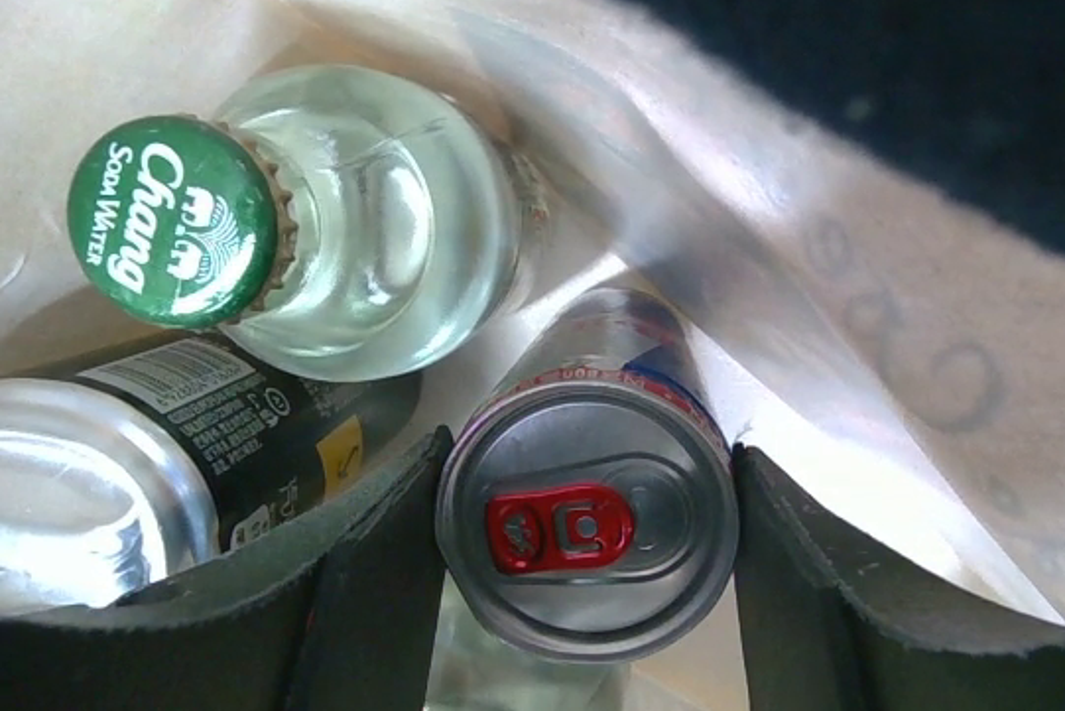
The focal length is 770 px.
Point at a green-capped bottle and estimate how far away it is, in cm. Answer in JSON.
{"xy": [174, 217], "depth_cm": 9.5}
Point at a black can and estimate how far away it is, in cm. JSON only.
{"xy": [119, 479], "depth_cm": 12.2}
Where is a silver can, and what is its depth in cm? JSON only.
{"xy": [587, 528], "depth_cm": 12.6}
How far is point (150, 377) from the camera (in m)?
0.137
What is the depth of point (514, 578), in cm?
13.0
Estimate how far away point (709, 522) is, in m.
0.128
